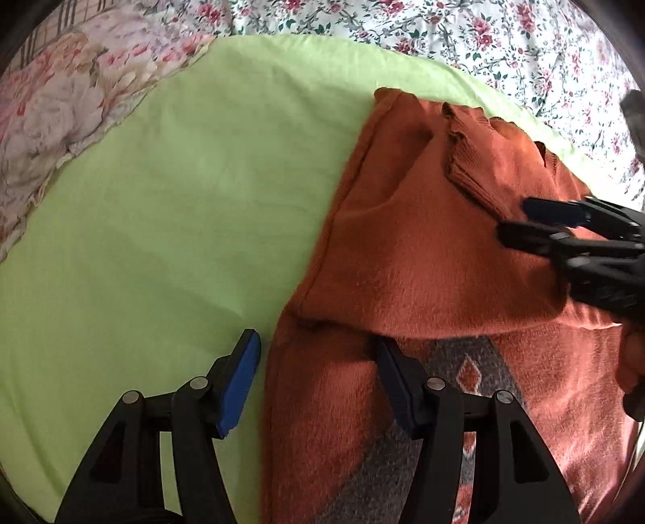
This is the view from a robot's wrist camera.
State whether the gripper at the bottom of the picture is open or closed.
Open
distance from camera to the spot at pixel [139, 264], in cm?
12.8
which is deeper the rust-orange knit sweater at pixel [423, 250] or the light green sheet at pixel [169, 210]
light green sheet
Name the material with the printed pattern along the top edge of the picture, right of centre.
White floral fabric
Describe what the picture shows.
A rust-orange and grey knit garment lies partly folded on a light green sheet surrounded by floral fabrics, with black gripper fingers at the bottom and another black gripper reaching in from the right.
